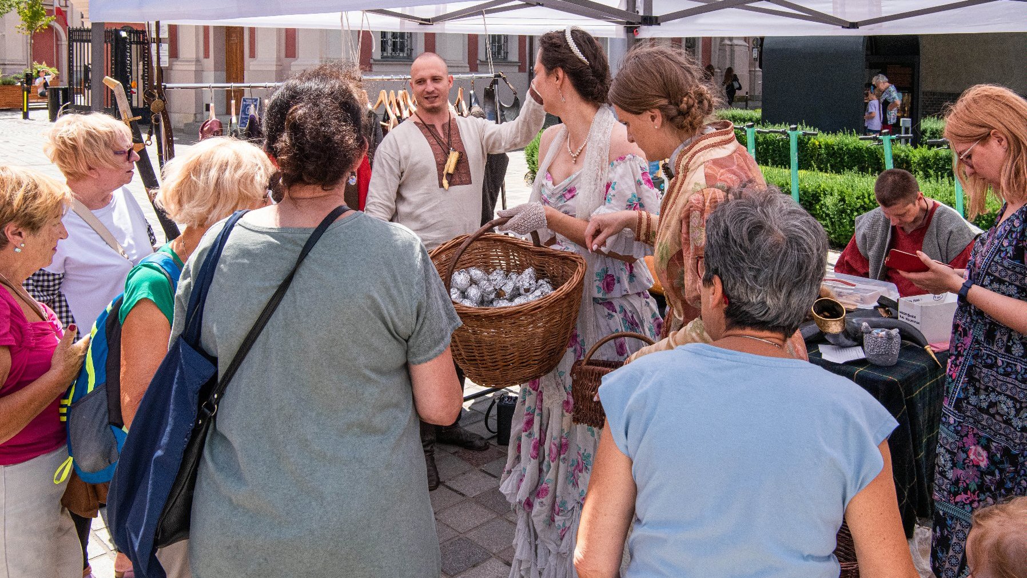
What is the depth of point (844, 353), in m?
3.137
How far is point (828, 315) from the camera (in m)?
3.184
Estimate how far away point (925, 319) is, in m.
3.346
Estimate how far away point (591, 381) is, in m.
2.537
